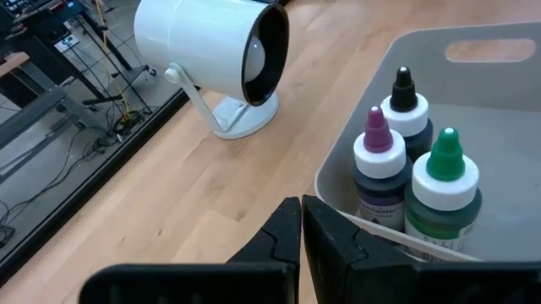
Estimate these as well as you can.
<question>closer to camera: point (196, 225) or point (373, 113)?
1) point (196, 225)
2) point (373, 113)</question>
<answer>2</answer>
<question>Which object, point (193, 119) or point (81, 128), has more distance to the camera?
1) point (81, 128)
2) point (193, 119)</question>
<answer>1</answer>
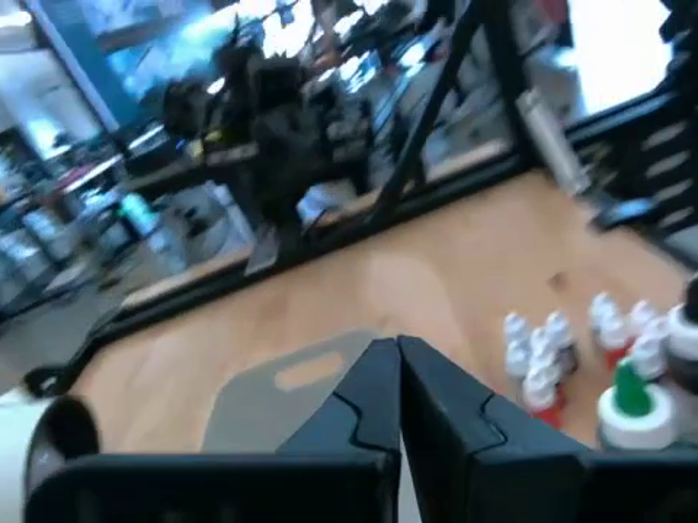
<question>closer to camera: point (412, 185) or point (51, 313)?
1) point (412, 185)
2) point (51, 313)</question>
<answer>1</answer>
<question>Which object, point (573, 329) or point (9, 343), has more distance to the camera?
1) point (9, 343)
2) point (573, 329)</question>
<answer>1</answer>
